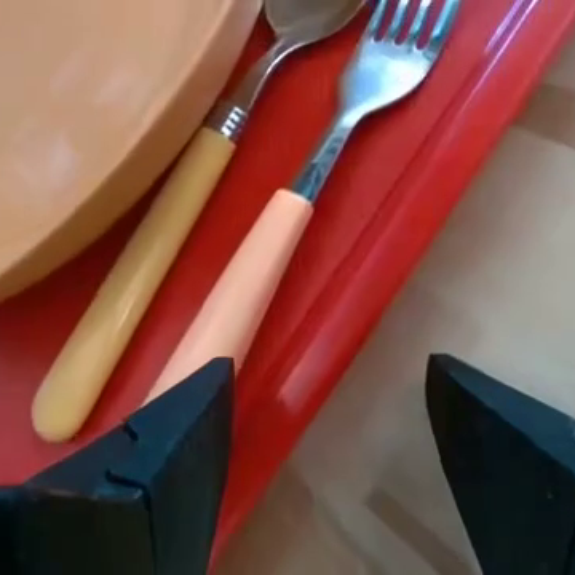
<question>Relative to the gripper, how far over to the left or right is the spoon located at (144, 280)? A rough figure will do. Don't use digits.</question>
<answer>left five centimetres</answer>
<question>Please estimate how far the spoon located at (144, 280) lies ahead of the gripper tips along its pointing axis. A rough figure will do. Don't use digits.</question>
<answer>four centimetres</answer>
